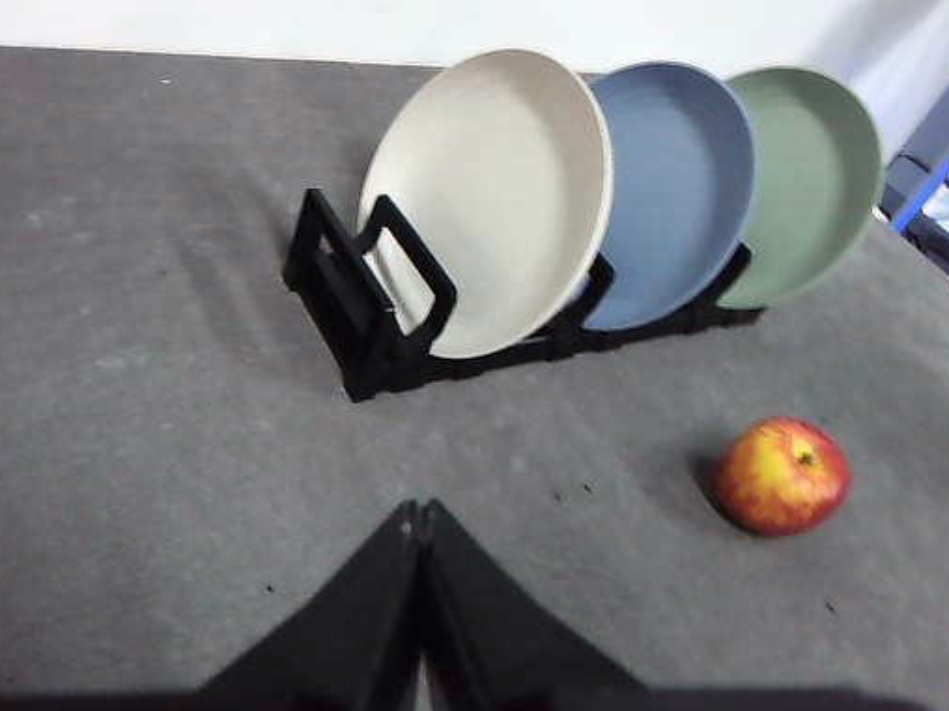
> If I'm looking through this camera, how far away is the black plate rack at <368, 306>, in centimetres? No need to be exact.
53 cm from the camera.
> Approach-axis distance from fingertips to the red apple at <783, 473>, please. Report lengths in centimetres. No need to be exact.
35 cm forward.
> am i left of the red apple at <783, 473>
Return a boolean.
True
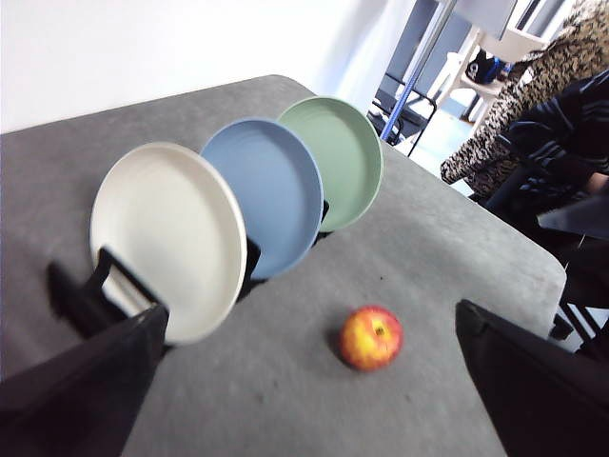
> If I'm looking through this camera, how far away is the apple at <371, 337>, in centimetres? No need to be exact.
50 cm from the camera.
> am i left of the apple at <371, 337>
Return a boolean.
True
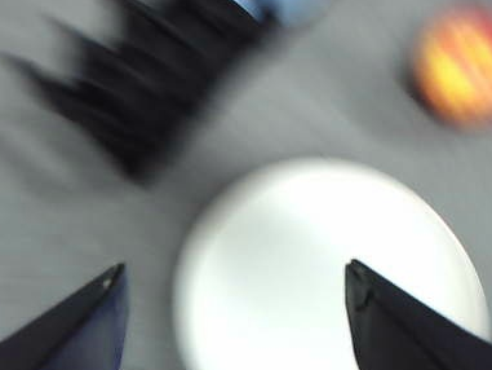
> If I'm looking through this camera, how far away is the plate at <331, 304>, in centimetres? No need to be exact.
42 cm from the camera.
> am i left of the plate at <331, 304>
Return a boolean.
True
